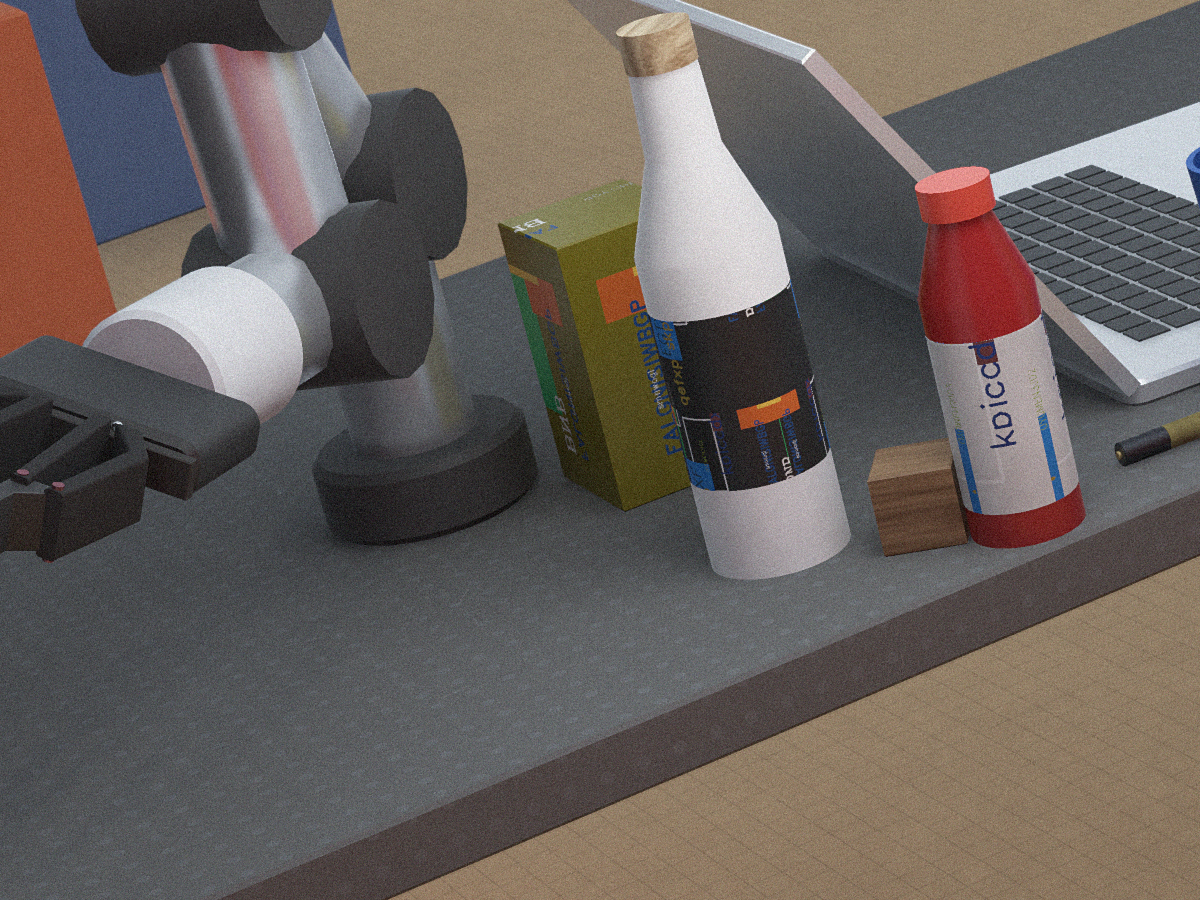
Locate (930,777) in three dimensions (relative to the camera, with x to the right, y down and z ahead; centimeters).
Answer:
(25.5, 25.2, 295.5)

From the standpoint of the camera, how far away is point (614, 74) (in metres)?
5.320

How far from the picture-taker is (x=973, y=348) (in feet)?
4.974

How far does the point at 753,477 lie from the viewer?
5.130 feet

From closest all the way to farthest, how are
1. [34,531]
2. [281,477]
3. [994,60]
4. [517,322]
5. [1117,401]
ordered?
1. [34,531]
2. [1117,401]
3. [281,477]
4. [517,322]
5. [994,60]

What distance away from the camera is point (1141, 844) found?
2.764 metres

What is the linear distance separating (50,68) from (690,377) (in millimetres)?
3603

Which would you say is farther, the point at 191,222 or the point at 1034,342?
the point at 191,222

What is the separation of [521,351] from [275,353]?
0.411 m

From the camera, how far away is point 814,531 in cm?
157.7

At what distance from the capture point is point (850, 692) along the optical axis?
4.960ft

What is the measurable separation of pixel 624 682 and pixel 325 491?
271 mm

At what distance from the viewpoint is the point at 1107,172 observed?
195.0 cm

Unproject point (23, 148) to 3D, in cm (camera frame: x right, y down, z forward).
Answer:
(-41.8, -21.9, 278.2)

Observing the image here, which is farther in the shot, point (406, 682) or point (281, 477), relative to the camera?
point (281, 477)

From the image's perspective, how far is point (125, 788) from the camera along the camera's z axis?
1536mm

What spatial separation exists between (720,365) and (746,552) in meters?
0.083
